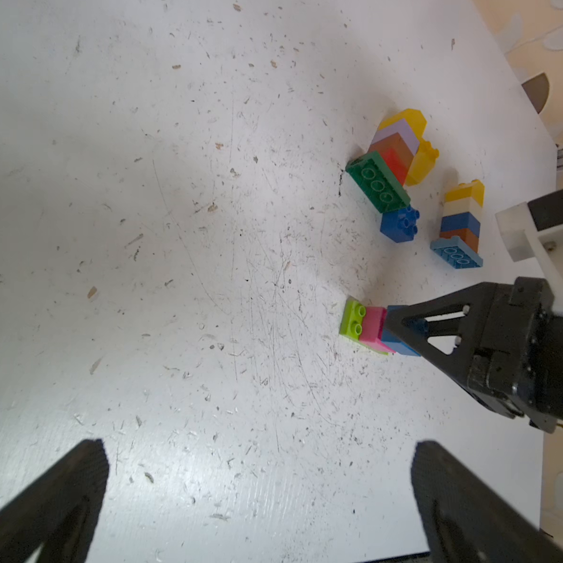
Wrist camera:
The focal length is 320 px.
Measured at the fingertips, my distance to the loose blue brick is 28.1 centimeters.
